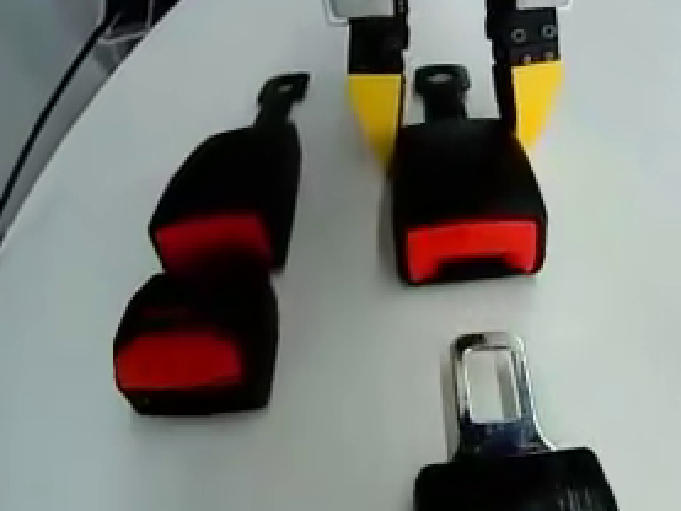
How far does the camera sit from point column 315, row 308? -> About 18.6 centimeters from the camera.
Verify: point column 549, row 433 has smaller depth from the camera than point column 598, row 70. Answer yes or no. -> Yes
What's the camera depth reading for point column 342, row 291? -> About 18.8 centimeters.
From where this photo was taken, how far away is point column 119, row 411? -> Around 17.3 centimeters.
the depth at point column 370, row 15? -> It's about 18.5 centimeters away.
Tell me the distance from the viewpoint to point column 111, row 170. -> Roughly 29.1 centimeters from the viewpoint.
